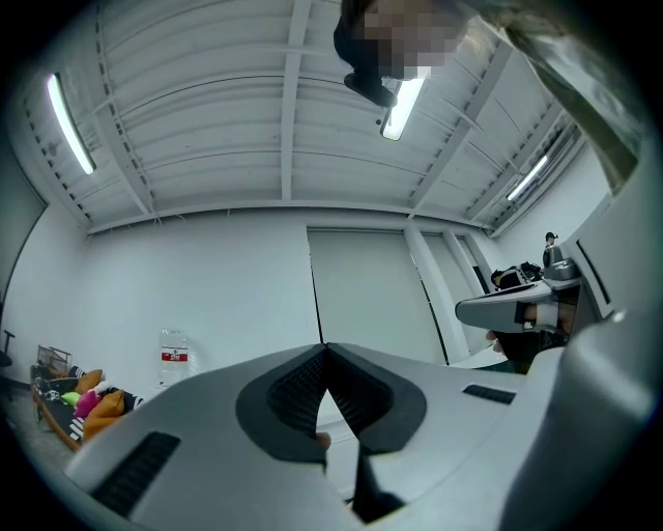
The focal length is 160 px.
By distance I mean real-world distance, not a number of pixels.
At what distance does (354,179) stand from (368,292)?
4.266ft

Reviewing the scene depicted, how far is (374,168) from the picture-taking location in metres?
1.558

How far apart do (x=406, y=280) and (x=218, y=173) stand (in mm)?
2512

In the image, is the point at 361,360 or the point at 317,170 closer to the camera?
the point at 361,360

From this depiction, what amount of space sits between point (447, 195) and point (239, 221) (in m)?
2.849

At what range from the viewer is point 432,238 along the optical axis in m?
2.347

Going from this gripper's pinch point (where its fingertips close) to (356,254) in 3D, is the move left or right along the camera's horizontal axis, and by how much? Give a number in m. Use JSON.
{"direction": "right", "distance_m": 0.324}

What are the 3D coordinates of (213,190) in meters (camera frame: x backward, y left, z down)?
(-1.486, 1.352, -0.916)

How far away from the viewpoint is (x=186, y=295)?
1.086 meters

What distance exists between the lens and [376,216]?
1.988 m

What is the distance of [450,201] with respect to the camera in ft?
6.605

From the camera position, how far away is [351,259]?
1762 mm

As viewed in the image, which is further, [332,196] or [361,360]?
[332,196]

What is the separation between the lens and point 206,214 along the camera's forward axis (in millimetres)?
1509

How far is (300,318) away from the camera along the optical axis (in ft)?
4.050

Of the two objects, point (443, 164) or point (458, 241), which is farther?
point (458, 241)

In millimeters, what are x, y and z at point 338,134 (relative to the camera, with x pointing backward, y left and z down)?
(-1211, -90, -1265)

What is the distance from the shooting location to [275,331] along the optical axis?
114.4 cm

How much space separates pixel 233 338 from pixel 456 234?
11.918ft

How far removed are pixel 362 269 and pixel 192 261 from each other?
1.770 metres

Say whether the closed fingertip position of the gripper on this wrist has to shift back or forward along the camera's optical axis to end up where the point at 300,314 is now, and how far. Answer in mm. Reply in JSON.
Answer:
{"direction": "forward", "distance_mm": 1138}

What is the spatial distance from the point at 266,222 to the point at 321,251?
68.8 cm

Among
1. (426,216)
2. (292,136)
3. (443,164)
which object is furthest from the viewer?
(426,216)

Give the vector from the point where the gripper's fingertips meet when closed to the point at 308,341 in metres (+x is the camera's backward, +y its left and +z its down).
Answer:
(-1.051, 0.170, 0.531)

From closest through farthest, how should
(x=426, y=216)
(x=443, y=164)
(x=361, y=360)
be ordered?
(x=361, y=360) → (x=443, y=164) → (x=426, y=216)

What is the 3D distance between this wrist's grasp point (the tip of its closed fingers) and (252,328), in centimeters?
124.7

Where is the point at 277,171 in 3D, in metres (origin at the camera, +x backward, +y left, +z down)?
(-1.471, 0.550, -1.029)
